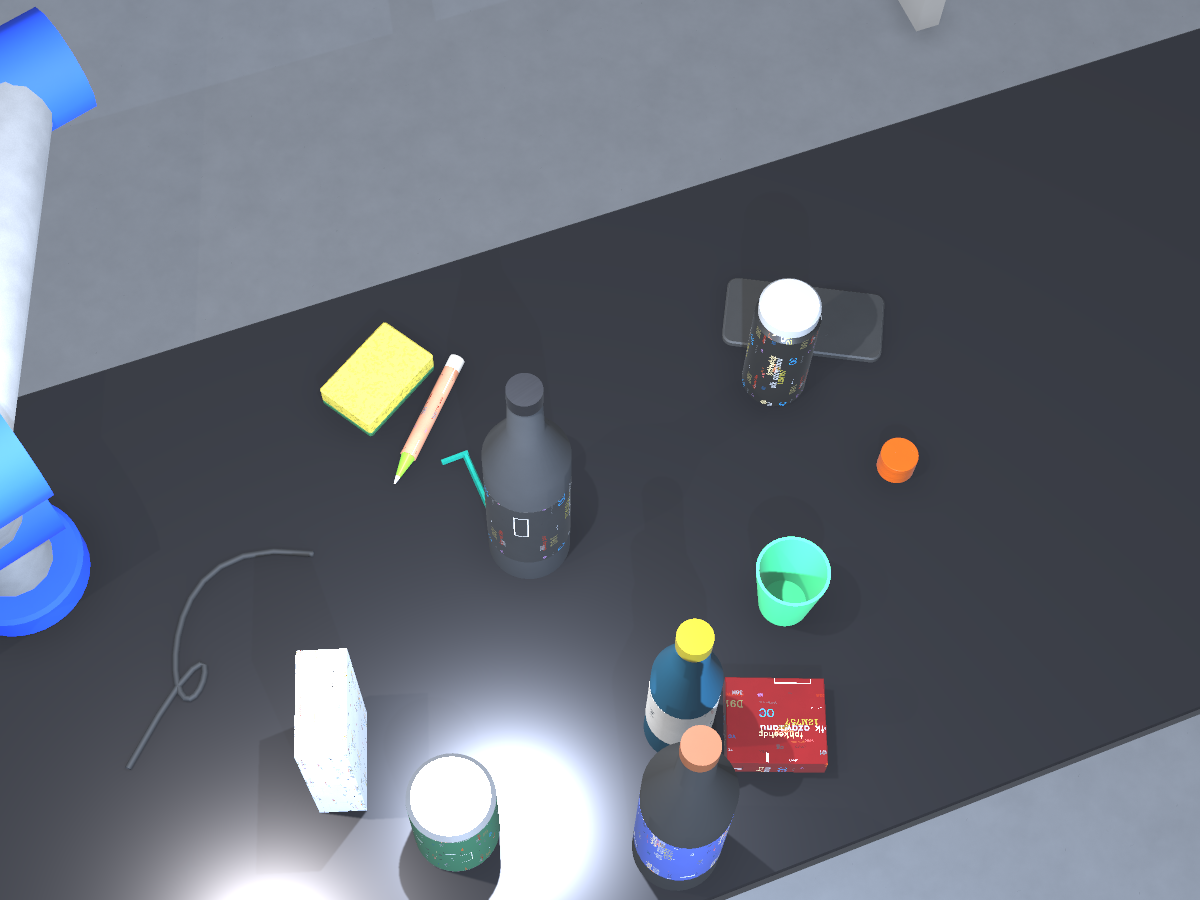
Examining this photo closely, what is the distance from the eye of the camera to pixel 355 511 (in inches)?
65.77

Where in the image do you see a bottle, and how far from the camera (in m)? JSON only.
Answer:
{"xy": [527, 484], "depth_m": 1.470}

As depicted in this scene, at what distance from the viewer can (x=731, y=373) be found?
1.745 meters

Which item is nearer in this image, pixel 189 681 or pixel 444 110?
pixel 189 681

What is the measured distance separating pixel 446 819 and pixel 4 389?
48.2cm

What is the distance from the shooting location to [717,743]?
1268 mm

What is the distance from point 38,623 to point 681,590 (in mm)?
582

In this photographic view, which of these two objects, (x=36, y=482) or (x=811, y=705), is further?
(x=811, y=705)

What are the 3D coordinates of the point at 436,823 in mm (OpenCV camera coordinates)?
(-132, 301, 1431)

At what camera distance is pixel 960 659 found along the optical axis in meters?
1.619

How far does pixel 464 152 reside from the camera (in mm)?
2668

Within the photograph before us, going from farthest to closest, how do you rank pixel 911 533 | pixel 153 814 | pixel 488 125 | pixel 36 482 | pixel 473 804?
pixel 488 125 > pixel 911 533 > pixel 153 814 > pixel 473 804 > pixel 36 482

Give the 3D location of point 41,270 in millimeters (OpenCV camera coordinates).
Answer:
(-805, -259, 2561)

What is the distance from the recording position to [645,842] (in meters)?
1.434

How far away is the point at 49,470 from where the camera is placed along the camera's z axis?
1.682 metres

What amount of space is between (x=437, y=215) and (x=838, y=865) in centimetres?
109.5

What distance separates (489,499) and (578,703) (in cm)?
21.0

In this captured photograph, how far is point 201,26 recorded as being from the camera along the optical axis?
9.061ft
